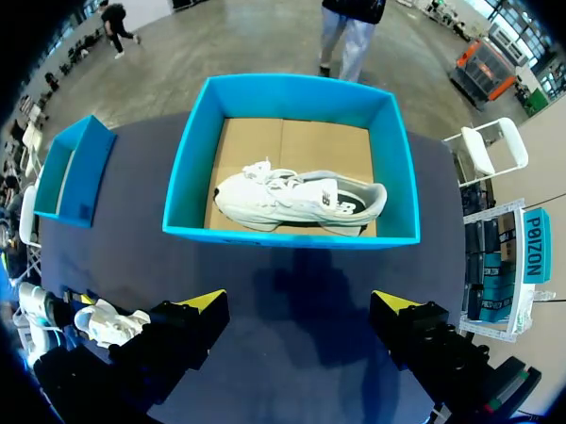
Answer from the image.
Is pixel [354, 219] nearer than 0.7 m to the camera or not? Yep
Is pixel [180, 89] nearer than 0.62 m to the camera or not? Nope
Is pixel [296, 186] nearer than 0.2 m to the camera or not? Nope
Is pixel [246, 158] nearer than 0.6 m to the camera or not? Yep
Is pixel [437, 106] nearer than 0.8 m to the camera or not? Nope
